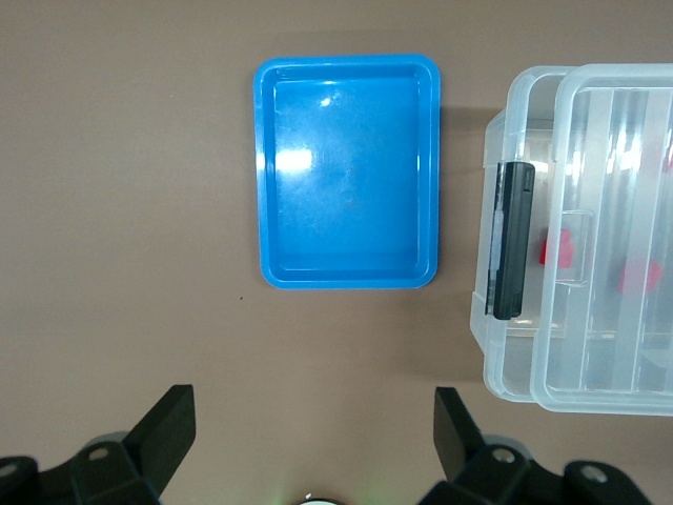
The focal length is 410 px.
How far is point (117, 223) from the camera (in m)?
0.63
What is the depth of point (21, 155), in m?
0.62
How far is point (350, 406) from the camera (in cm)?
67.1
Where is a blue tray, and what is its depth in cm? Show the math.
Position in the image: (347, 125)
Endpoints: (346, 57), (346, 287)
Size in the image = 287 - 57 = 230 px
Physical size ~ 33.0 cm
Depth = focal length * physical size / size in the image = 410 * 33.0 / 230 = 58.8 cm
